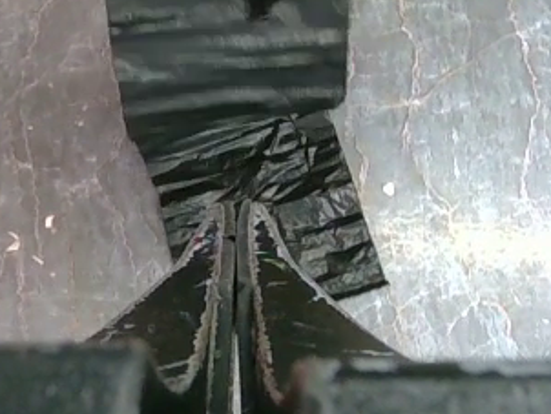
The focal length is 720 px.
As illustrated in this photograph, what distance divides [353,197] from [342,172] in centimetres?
1.6

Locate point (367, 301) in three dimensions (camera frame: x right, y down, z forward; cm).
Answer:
(5.1, 5.2, 41.0)

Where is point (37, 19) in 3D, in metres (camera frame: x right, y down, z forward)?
(-0.159, -0.125, 0.462)

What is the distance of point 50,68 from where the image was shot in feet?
1.486

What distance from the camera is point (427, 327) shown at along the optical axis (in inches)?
15.97

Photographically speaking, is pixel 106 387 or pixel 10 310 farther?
pixel 10 310

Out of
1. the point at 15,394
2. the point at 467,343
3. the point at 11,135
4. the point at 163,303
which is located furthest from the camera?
the point at 11,135

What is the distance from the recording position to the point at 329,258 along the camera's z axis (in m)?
0.415

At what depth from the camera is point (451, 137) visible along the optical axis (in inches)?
16.88

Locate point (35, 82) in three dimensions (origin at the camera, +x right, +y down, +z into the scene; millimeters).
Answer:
(-155, -80, 451)

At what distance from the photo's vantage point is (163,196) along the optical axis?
42.6cm

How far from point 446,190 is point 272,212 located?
0.102 meters

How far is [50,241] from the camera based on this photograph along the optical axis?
42.7 cm

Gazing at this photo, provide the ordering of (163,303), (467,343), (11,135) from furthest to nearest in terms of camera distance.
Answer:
(11,135) → (467,343) → (163,303)

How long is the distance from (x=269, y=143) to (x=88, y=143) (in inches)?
4.47

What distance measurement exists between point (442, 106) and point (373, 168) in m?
0.058

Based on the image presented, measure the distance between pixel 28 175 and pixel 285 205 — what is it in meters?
0.161

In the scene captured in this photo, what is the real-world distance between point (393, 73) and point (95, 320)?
231 mm

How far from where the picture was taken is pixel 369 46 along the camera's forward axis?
444mm

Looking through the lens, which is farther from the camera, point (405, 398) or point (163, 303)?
point (163, 303)

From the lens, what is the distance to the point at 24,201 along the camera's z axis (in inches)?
17.08

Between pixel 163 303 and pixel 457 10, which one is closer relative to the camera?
pixel 163 303

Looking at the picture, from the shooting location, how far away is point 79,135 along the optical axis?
44.1 cm
